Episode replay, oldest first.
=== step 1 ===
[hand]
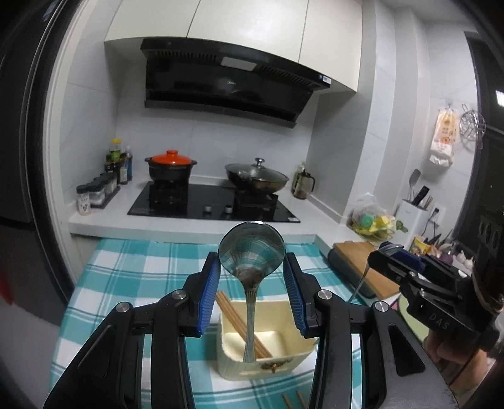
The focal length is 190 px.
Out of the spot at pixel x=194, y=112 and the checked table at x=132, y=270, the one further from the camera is the spot at pixel x=194, y=112.
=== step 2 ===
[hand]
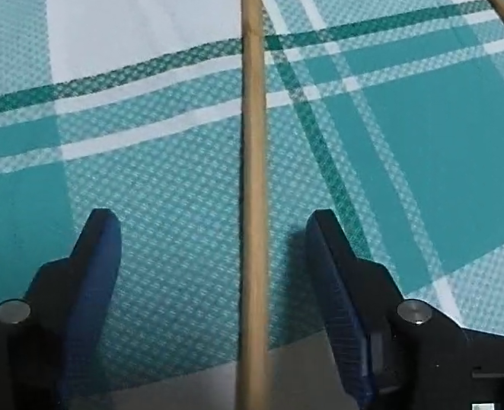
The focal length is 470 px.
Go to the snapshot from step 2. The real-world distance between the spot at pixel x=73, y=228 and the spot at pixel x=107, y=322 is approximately 2.9 centimeters.
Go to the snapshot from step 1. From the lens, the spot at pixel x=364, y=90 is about 73.9 centimeters away.
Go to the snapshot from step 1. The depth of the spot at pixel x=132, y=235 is 58.1 centimeters.
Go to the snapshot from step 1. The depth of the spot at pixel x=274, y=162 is 124.1 centimeters.
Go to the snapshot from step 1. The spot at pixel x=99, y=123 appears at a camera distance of 64.8 centimeters.
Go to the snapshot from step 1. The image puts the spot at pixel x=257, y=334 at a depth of 38.1 centimeters.
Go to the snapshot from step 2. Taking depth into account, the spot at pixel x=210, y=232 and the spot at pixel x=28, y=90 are 7.6 centimeters apart.
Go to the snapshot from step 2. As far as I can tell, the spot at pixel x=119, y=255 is 12.2 centimeters from the camera.
